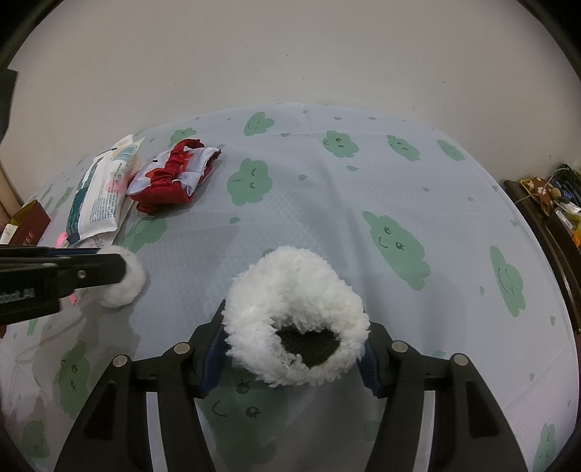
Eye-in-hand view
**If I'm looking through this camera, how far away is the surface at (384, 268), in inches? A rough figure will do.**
Maybe 5 inches.

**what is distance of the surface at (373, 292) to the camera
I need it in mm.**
125 millimetres, roughly.

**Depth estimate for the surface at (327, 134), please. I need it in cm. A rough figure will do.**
Close to 27 centimetres.

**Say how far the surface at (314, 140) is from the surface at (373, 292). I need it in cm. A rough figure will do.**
Estimated: 21 centimetres.

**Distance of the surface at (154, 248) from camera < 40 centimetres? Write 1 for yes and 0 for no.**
1

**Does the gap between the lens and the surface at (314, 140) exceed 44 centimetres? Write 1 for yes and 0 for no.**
0

